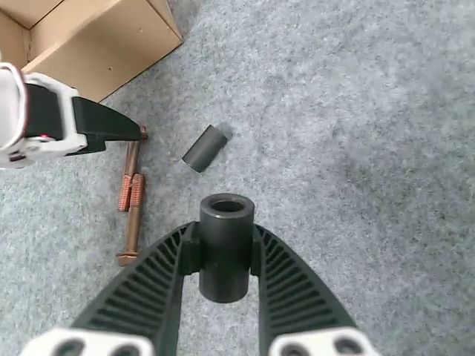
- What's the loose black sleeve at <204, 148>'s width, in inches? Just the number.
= 0.7
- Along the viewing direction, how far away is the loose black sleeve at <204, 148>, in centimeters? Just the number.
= 24.8
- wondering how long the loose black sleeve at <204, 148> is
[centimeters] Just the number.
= 3.4
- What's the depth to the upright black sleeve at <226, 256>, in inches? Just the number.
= 4.6
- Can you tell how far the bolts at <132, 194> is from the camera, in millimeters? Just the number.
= 268
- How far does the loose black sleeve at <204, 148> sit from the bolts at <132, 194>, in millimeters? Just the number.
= 72
